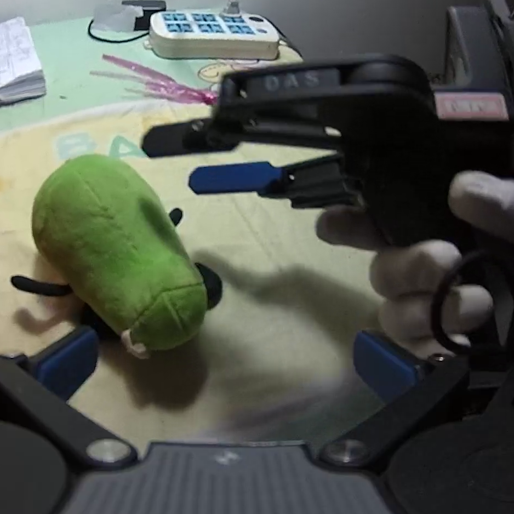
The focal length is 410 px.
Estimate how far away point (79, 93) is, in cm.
39.9
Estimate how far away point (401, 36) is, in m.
0.858
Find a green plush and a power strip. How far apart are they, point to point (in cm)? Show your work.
Green plush: at (100, 223), depth ≈ 20.8 cm
Power strip: at (178, 35), depth ≈ 46.2 cm
Difference in the image plane ≈ 24.0 cm
Depth difference = 46.2 - 20.8 = 25.4 cm
Distance = √(difference in the image plane² + depth difference²) = √(24.0² + 25.4²) = 34.9 cm
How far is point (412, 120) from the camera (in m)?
0.133
